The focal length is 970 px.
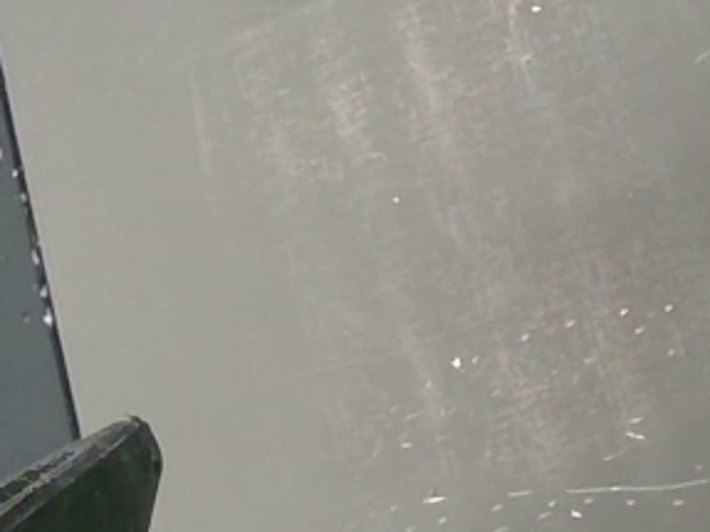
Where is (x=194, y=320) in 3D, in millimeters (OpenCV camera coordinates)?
(-52, 18, 327)

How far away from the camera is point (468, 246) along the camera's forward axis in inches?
11.59

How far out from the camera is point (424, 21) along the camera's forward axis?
0.31 m

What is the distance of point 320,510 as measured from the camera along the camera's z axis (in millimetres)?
298

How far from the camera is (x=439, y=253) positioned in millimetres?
298

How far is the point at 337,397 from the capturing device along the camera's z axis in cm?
30.3

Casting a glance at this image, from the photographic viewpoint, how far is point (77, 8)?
369mm

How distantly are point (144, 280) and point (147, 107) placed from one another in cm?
6.1

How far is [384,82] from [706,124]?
4.02 inches

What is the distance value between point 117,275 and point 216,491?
0.271 ft

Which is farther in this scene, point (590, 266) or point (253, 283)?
point (253, 283)

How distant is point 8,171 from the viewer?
0.37 m

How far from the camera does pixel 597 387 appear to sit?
272 millimetres

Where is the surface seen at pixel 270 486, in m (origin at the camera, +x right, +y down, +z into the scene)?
(-0.026, 0.069, 0.306)

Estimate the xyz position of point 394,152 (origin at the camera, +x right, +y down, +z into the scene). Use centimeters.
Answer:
(1.3, -3.6, 31.0)

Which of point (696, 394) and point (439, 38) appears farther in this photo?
point (439, 38)

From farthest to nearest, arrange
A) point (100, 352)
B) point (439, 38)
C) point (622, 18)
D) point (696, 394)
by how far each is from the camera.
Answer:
point (100, 352)
point (439, 38)
point (622, 18)
point (696, 394)

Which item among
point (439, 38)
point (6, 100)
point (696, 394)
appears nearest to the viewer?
point (696, 394)

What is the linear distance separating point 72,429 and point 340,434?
98 mm

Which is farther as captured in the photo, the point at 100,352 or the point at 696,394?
the point at 100,352

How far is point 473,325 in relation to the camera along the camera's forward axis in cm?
28.9

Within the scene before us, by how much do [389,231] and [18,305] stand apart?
139 millimetres

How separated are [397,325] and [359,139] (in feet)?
0.20
